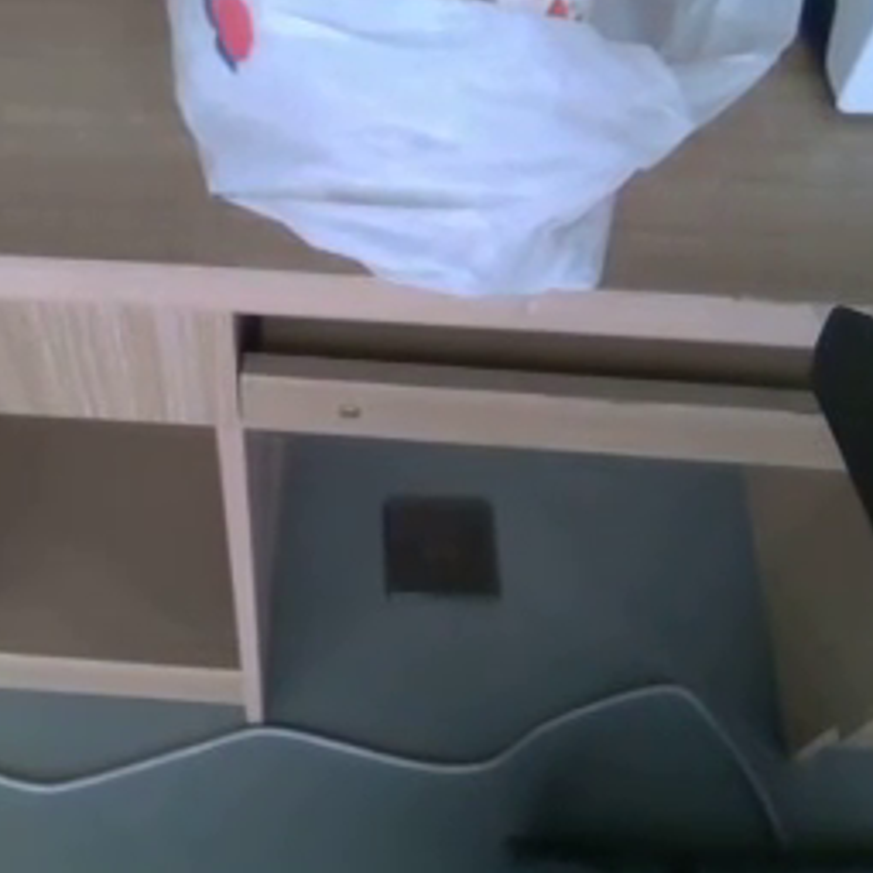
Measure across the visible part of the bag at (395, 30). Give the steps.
True size ≈ 26.2 cm
Endpoints: (172, 30), (795, 30)
Size in the image = 795 − 172 = 623 px
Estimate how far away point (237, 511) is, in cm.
70.5
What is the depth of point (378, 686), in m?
1.094
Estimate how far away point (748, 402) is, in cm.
53.1
